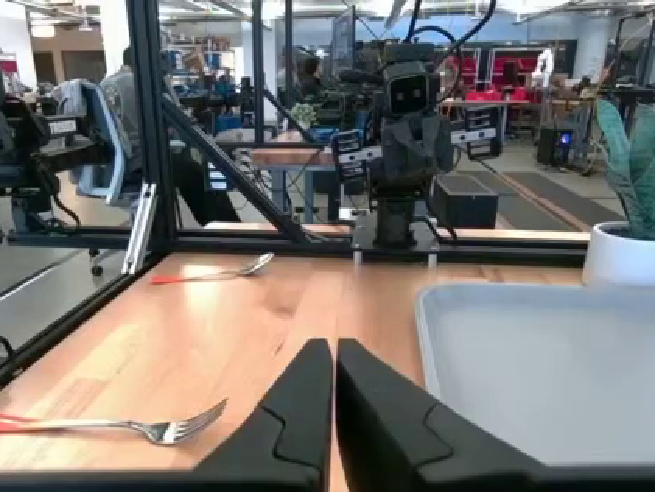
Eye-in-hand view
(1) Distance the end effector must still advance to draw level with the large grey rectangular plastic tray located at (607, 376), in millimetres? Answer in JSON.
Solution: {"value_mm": 296}
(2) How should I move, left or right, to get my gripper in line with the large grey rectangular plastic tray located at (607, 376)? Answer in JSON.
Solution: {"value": "right"}
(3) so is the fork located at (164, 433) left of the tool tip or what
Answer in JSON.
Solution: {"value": true}
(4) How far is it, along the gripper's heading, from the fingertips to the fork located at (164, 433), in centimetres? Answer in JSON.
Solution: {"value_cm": 21.6}
